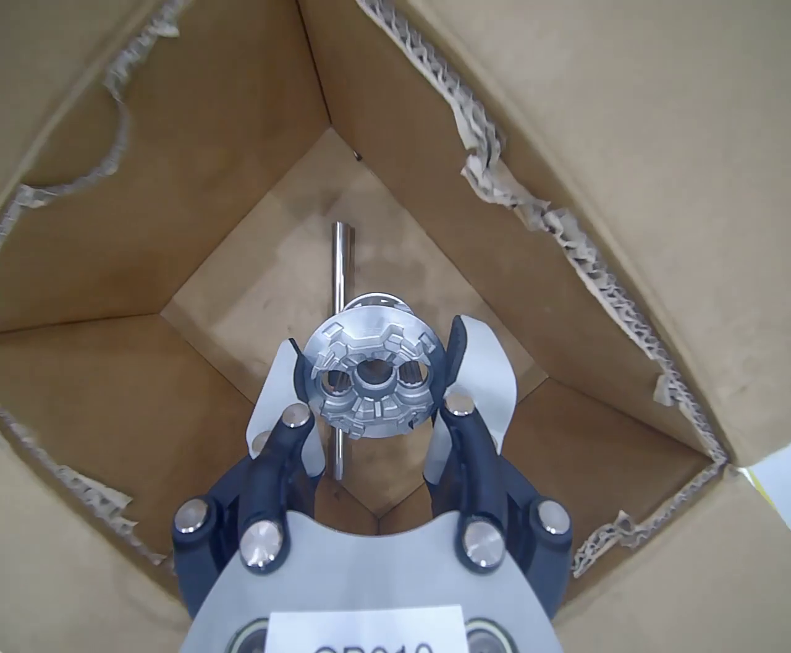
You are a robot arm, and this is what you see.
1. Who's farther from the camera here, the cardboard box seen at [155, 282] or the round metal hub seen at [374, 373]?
the cardboard box
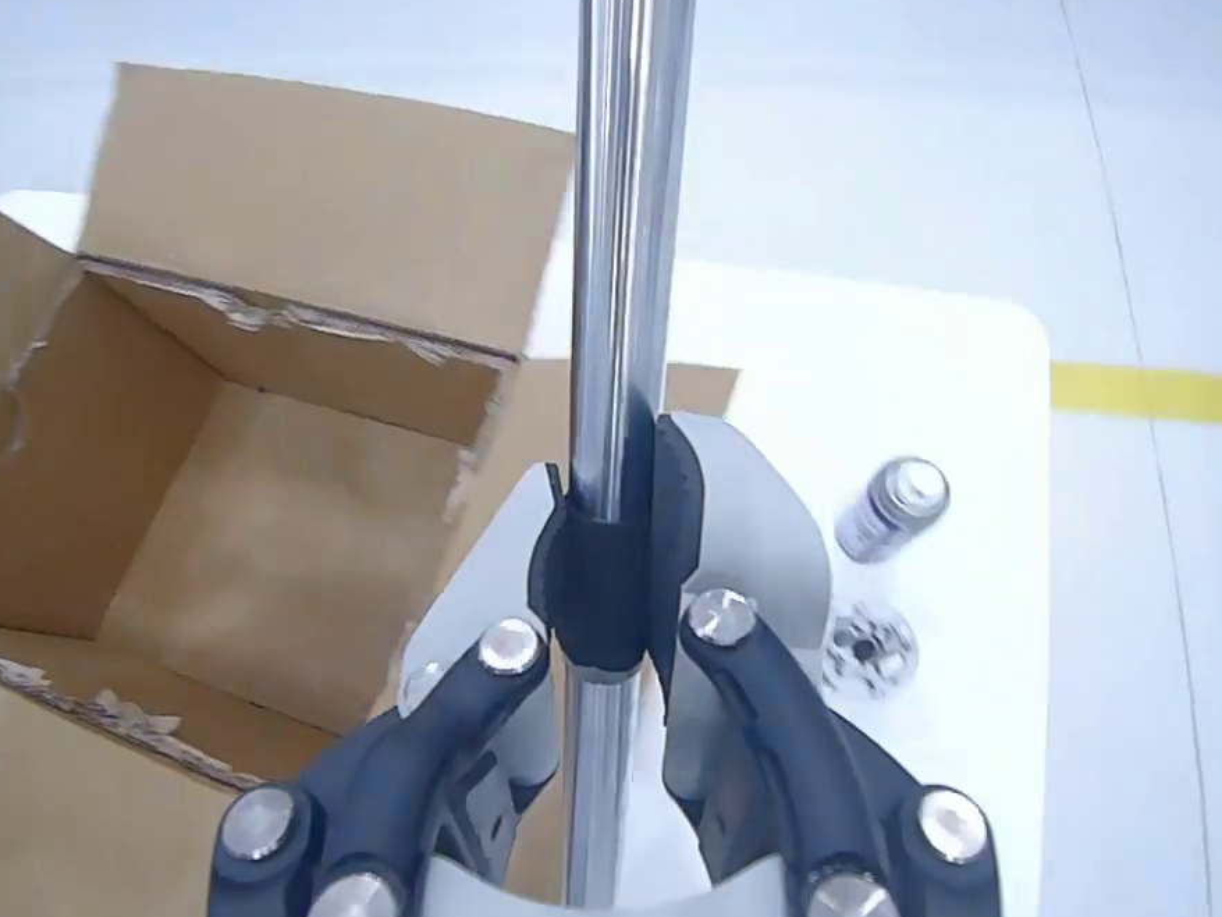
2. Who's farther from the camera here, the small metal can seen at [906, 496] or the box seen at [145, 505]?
the box
